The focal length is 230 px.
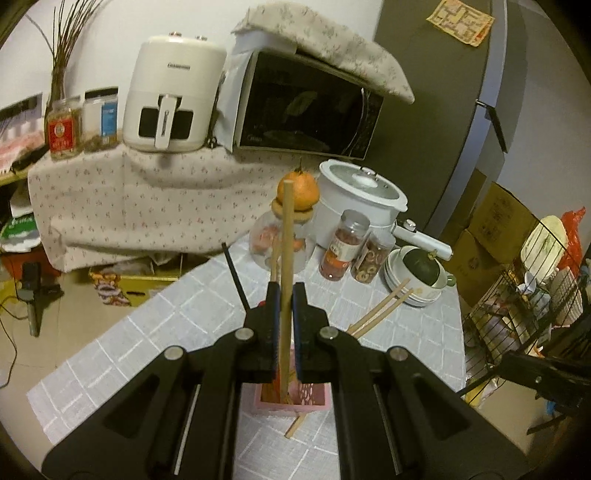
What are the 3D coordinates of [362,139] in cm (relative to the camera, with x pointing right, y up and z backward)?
(24.4, 29.4, -64.9)

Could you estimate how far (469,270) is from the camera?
879mm

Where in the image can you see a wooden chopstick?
(286,258)

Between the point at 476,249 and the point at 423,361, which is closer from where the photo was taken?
the point at 423,361

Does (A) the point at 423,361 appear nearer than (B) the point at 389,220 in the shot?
Yes

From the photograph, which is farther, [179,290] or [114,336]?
[179,290]

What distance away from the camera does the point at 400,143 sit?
29.23 inches

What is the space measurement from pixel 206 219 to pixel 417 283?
541mm

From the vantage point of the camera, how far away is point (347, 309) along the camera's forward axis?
0.408 meters

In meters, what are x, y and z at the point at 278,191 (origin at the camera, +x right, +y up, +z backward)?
(-0.012, 0.075, -0.405)

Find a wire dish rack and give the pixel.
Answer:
[524,295]

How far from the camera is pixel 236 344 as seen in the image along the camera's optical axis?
7.1cm

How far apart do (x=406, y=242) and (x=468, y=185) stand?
1.100 ft

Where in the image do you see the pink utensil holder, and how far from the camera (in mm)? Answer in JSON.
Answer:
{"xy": [293, 408], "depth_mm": 167}

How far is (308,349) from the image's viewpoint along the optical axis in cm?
7.3

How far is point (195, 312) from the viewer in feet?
1.071

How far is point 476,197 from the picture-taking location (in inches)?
29.74

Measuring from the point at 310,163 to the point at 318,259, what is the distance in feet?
0.996

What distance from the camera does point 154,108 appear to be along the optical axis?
1.244 ft

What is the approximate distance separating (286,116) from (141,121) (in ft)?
1.124
